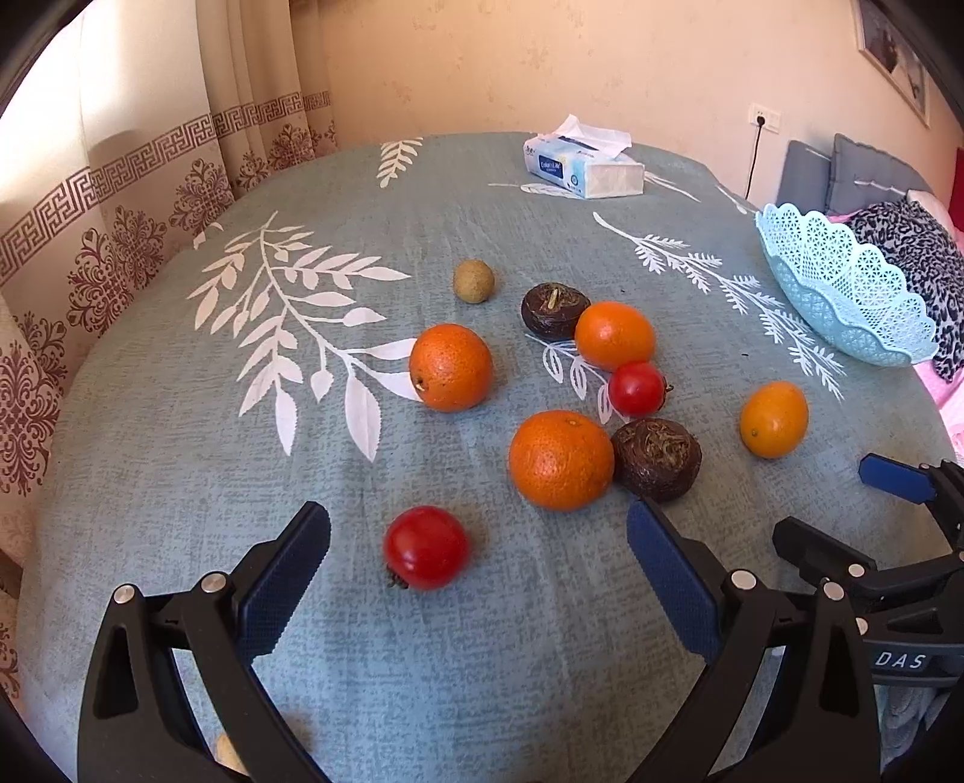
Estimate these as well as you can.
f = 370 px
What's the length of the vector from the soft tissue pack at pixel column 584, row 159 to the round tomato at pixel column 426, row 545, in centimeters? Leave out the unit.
37.7

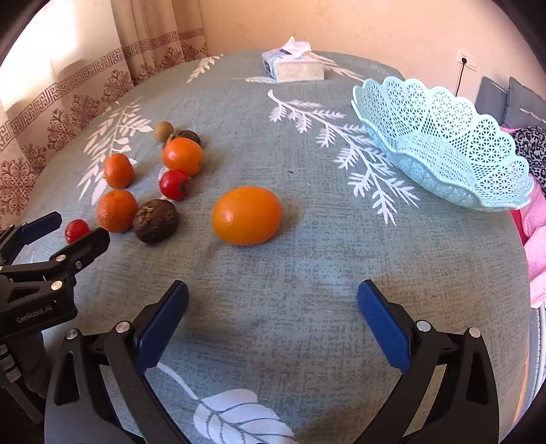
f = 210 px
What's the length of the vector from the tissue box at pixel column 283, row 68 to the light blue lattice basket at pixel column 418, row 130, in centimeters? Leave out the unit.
23.8

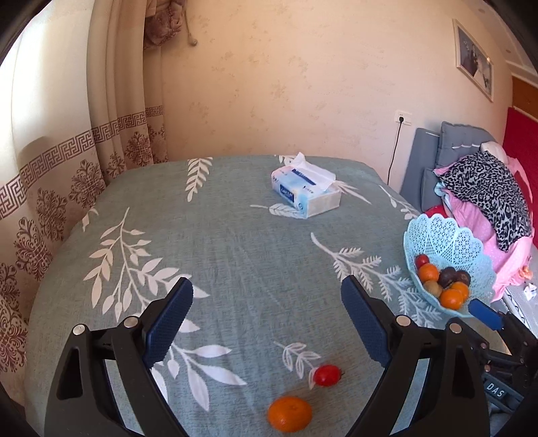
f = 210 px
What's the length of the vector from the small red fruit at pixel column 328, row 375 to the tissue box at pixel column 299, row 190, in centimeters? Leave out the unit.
30.4

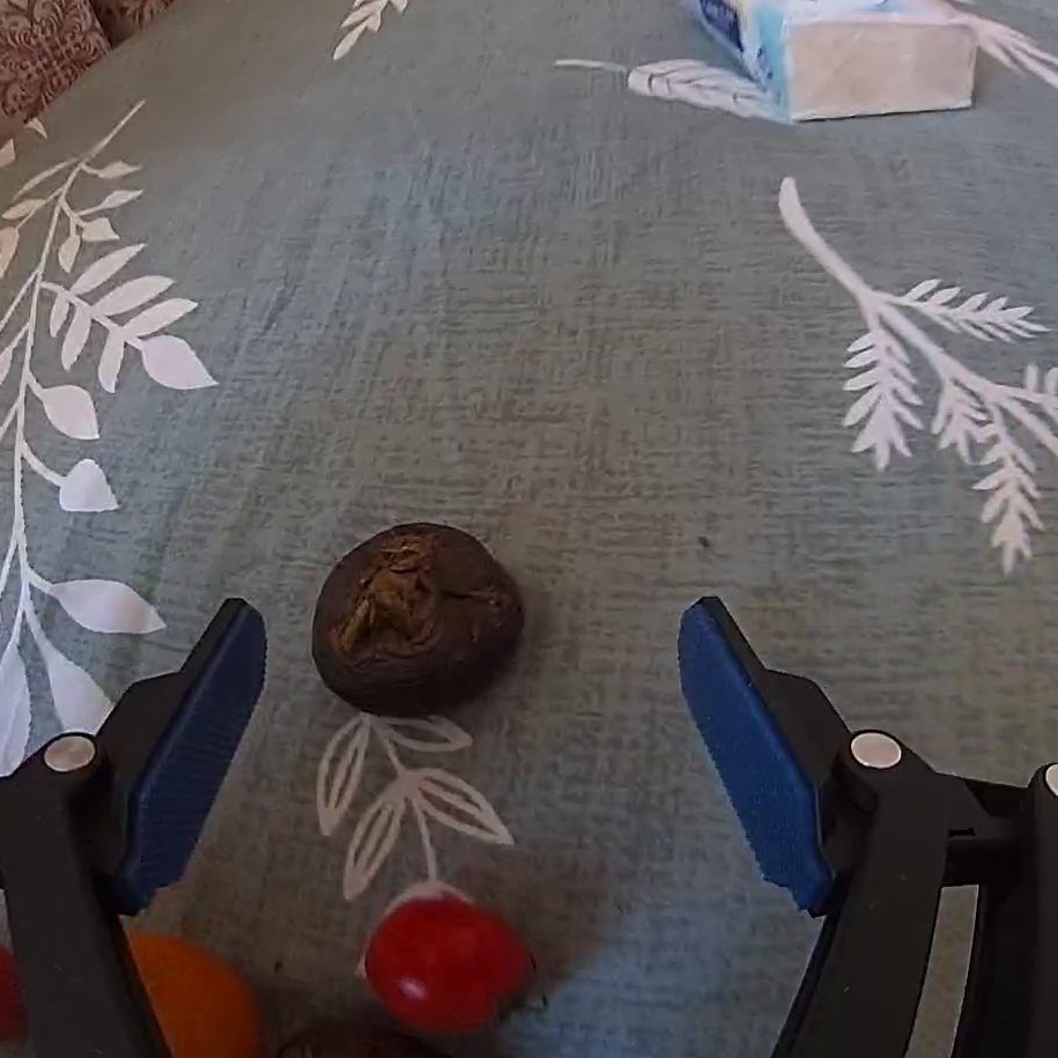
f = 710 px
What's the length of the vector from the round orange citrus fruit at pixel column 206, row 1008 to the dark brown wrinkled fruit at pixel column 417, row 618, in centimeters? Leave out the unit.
8.5

